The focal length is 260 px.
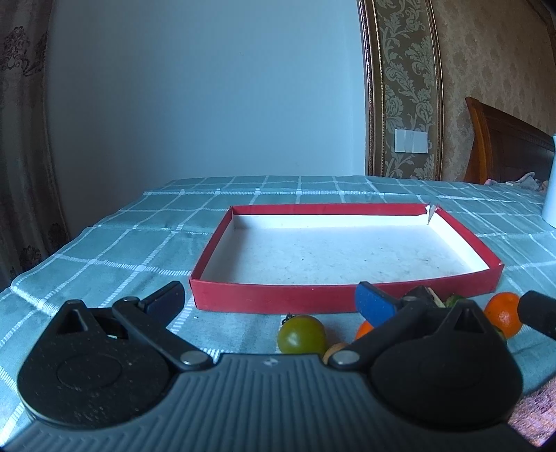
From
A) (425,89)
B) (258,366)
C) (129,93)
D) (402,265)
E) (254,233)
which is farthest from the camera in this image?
(425,89)

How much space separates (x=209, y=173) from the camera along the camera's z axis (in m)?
0.887

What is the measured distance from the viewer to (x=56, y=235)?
2.628 ft

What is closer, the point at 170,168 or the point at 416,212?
the point at 416,212

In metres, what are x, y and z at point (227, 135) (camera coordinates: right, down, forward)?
(-0.148, -0.292, 0.850)

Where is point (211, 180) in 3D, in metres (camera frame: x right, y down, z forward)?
(-0.164, -0.112, 0.708)

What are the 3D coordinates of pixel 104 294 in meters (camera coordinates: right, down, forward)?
(-0.177, 0.079, 0.229)

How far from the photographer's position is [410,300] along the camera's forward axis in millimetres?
95

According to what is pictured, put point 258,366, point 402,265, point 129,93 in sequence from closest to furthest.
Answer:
point 258,366 < point 402,265 < point 129,93

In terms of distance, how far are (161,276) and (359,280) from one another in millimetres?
213

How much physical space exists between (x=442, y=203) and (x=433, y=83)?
70.4 centimetres

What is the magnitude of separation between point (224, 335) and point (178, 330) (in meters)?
0.040

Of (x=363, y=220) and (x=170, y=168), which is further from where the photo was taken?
(x=170, y=168)

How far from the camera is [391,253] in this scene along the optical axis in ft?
0.958

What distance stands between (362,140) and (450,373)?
931 millimetres

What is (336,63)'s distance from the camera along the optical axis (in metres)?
0.790

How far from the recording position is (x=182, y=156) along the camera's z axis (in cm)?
85.3

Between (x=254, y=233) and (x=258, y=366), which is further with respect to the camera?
(x=254, y=233)

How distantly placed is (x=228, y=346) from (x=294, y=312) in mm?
62

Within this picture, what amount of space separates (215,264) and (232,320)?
81 millimetres

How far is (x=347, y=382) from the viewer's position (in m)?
0.051

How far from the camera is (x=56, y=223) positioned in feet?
2.609

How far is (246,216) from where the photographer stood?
0.371 m
